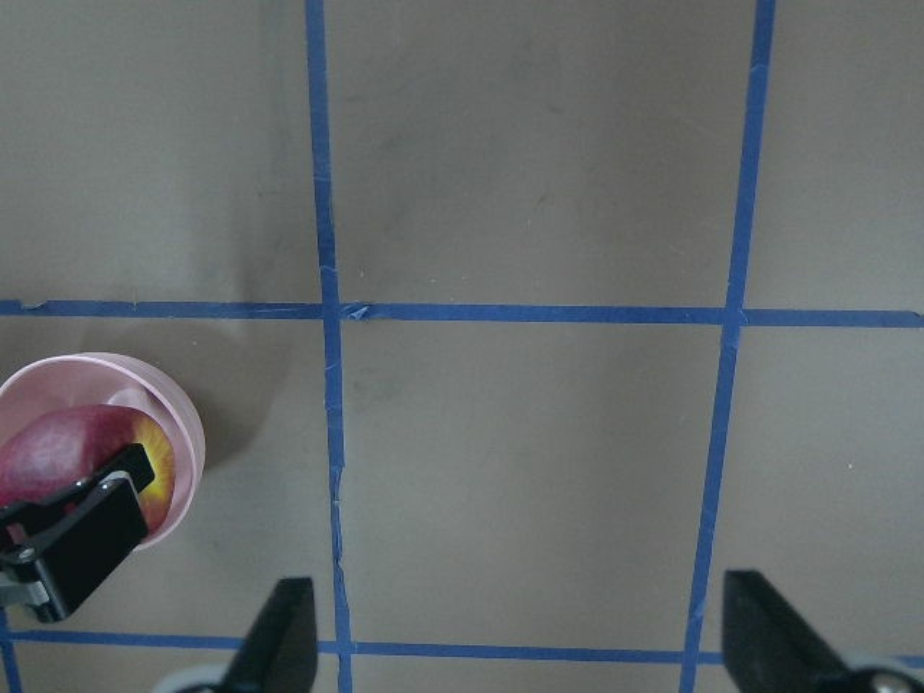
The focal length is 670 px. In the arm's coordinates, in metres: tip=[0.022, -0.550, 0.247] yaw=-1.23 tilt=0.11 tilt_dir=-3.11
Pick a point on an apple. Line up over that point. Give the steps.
Apple: pixel (72, 441)
Spot straight below the gripper: (501, 361)
Error right in the picture: about -0.217 m
Error up in the picture: about -0.020 m
Picture right, in the arm's axes = (cos(yaw), sin(yaw)) = (cos(-1.23), sin(-1.23)) = (0.334, -0.942)
Picture up, in the arm's axes = (-sin(yaw), cos(yaw)) = (0.942, 0.334)
Move = error right * picture right + error up * picture up = -0.217 * (0.334, -0.942) + (-0.020) * (0.942, 0.334) = (-0.091, 0.198) m
Target = tip + move = (0.022, -0.550) + (-0.091, 0.198) = (-0.069, -0.352) m
Length of the move = sqrt((-0.091)^2 + 0.198^2) = 0.218 m
Lined up before the move (within 0.02 m)? 0.218 >= 0.02, so no
